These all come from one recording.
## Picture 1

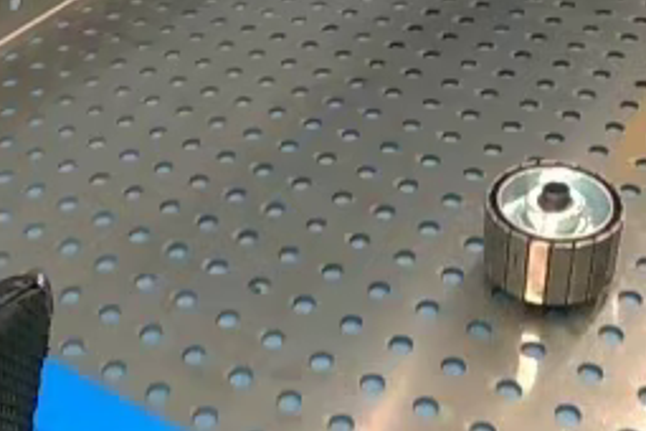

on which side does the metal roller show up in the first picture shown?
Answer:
right
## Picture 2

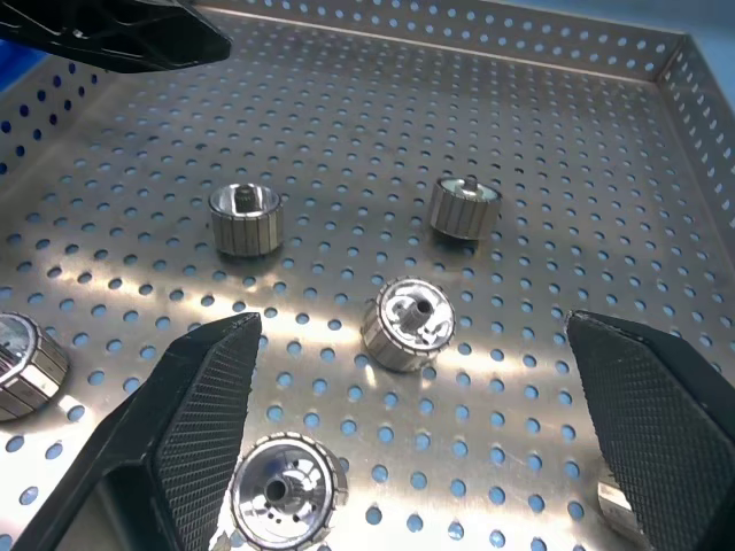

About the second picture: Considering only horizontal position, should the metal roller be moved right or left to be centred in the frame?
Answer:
right
